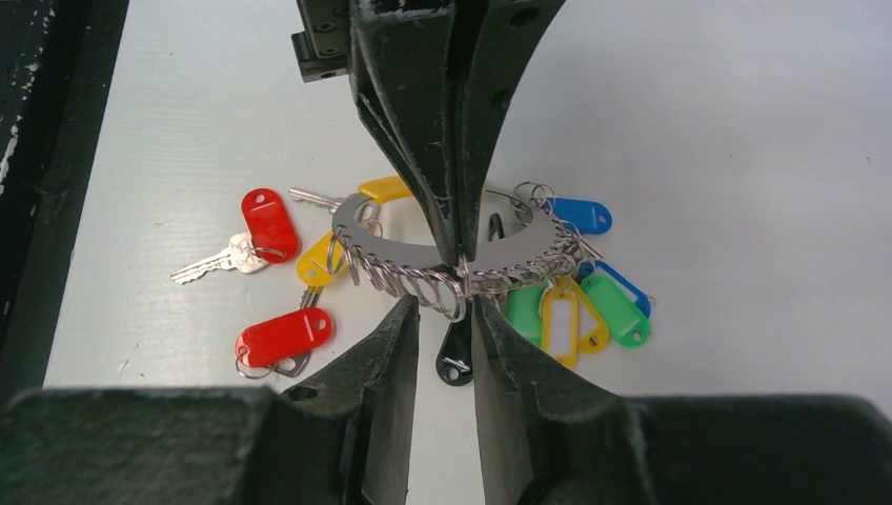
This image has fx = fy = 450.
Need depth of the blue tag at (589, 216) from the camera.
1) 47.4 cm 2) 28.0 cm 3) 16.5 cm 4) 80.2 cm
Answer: 2
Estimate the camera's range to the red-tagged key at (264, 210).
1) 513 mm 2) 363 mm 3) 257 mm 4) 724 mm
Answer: 3
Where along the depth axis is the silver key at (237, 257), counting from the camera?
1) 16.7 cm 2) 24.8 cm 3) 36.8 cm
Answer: 2
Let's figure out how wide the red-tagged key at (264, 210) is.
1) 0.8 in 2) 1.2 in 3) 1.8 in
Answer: 1
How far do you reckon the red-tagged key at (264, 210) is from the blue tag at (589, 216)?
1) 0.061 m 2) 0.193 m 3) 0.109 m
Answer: 2
